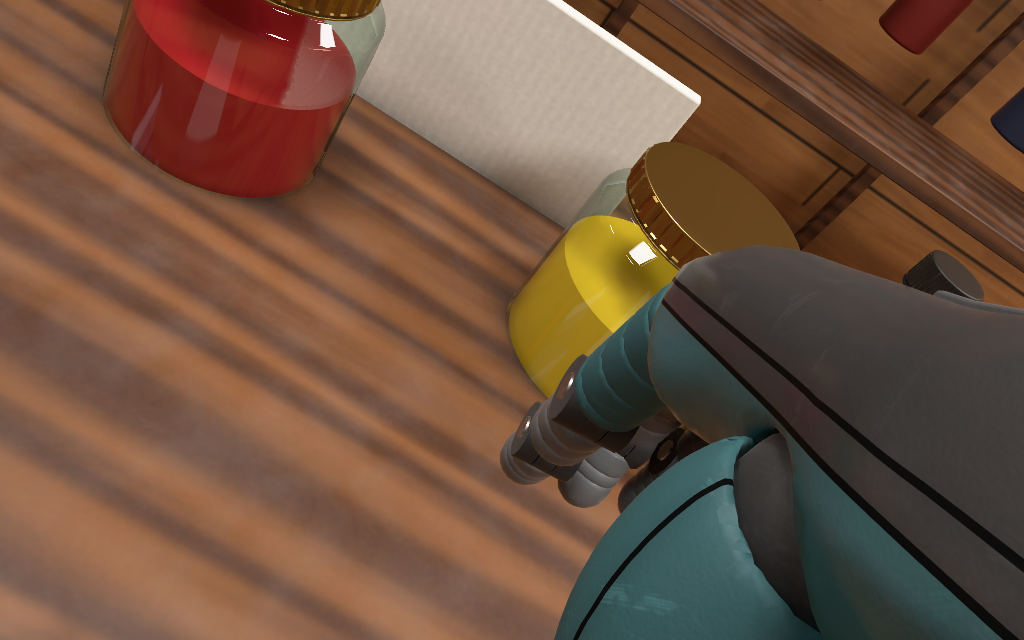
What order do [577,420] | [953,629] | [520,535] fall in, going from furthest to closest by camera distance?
[520,535] → [577,420] → [953,629]

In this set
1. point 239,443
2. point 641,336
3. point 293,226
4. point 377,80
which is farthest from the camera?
point 377,80

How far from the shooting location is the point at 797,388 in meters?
0.088

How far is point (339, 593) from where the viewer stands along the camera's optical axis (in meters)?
0.453

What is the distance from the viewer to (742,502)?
87 mm

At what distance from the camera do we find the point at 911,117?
151.8 centimetres

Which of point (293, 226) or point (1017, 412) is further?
point (293, 226)

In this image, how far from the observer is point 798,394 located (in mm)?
87

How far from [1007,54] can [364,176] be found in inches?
67.80

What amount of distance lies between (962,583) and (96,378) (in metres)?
0.476

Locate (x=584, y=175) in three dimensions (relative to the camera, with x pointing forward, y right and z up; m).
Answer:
(0.759, 0.065, 0.129)

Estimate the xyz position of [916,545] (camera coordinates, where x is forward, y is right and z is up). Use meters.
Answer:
(0.064, 0.030, -0.017)

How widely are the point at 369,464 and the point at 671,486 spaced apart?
44.1 centimetres

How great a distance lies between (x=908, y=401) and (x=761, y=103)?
7.174 ft

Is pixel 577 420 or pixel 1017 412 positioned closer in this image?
pixel 1017 412

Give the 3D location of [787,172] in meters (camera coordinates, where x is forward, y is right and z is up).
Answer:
(2.201, 0.711, 0.381)

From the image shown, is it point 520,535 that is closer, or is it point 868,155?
point 520,535

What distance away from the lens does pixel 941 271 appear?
493 mm

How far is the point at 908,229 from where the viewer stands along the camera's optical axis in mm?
2220

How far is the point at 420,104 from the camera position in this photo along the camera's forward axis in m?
0.754

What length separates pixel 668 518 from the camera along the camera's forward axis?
9.0 cm

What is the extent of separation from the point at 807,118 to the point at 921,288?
87.2 centimetres

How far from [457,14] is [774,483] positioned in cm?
67.1
